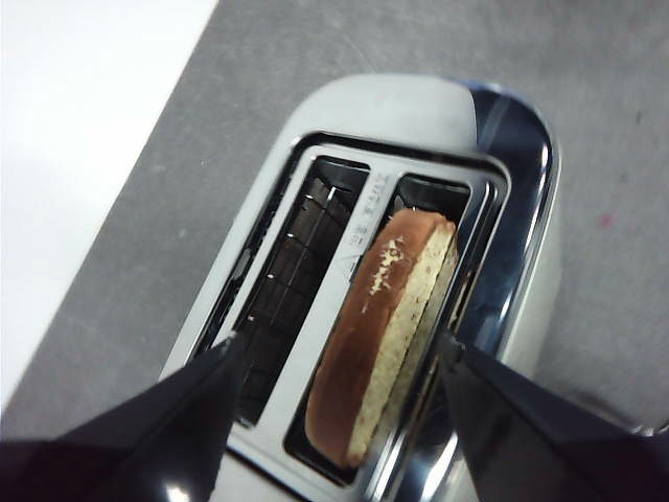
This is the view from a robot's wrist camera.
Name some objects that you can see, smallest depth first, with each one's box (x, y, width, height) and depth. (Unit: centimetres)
brown bread slice: [305, 209, 151, 258], 16.2 cm
silver toaster: [162, 74, 398, 427], 25.6 cm

